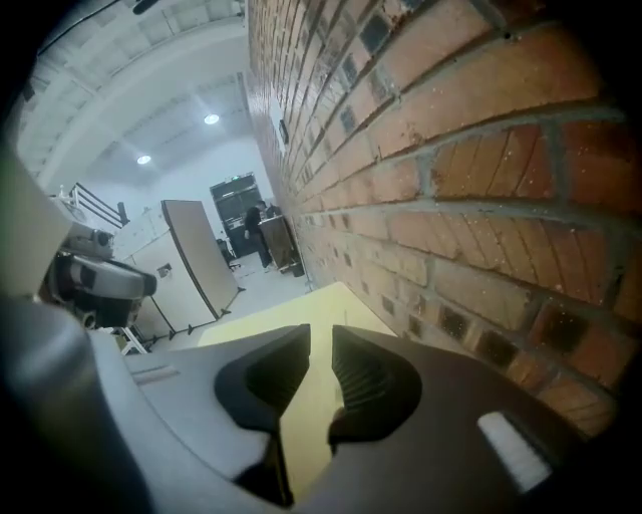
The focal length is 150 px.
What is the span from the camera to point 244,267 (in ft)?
13.858

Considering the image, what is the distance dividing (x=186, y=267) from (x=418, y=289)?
2.342m

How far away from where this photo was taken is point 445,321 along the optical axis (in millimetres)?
160

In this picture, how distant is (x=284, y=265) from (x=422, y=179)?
9.294 ft

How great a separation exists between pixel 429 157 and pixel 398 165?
1.75 inches

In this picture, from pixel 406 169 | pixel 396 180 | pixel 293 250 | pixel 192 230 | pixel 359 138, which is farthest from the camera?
pixel 293 250

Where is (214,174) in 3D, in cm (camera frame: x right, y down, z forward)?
(-383.7, -275.9, 439.4)

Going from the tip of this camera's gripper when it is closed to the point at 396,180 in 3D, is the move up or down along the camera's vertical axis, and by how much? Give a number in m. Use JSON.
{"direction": "up", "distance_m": 0.144}

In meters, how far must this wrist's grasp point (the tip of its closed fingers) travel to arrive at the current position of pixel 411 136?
0.201

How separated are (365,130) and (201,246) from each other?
2.619m

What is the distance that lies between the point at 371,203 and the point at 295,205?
0.913 m

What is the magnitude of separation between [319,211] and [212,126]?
662.8cm

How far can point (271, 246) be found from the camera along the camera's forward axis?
268.2 cm

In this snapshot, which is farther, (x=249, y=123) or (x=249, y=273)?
(x=249, y=123)

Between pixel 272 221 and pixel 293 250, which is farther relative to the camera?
pixel 293 250

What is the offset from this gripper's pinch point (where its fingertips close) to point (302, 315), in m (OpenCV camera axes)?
(-0.057, 0.161, 0.372)

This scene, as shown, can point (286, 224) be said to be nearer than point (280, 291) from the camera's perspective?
No

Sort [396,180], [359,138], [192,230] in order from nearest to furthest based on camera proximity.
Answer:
[396,180] < [359,138] < [192,230]

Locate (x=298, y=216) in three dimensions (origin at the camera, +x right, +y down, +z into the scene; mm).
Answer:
(-174, -264, 1112)

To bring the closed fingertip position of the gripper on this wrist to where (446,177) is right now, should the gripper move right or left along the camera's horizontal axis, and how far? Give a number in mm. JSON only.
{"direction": "right", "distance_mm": 124}

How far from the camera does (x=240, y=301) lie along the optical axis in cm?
233.1

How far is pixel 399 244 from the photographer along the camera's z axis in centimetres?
21.2

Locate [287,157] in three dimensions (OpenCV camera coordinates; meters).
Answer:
(-0.182, -0.502, 0.719)

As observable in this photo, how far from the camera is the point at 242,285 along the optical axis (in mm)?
2973

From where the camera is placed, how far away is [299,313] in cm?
49.5

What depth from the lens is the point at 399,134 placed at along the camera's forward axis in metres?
0.133

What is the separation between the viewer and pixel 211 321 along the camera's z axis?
1.807 metres
